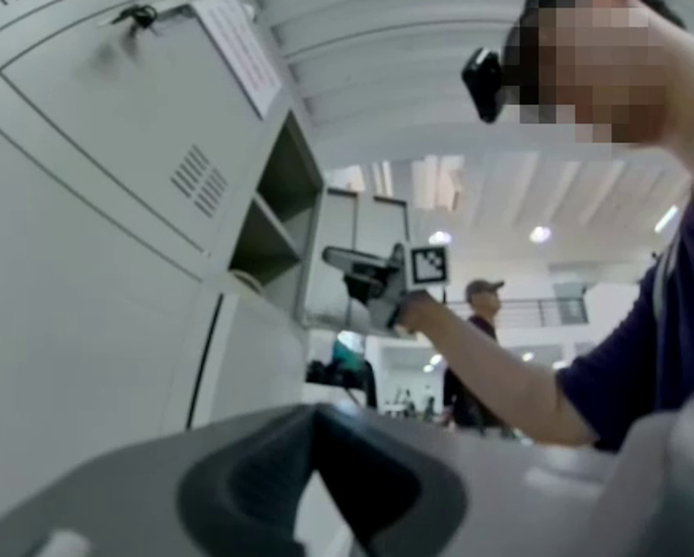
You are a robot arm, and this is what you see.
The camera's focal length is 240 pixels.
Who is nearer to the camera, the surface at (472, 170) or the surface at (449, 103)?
the surface at (449, 103)
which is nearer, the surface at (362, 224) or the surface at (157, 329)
the surface at (157, 329)
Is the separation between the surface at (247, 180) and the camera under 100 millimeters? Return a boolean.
false
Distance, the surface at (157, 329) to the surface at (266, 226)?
about 364 millimeters
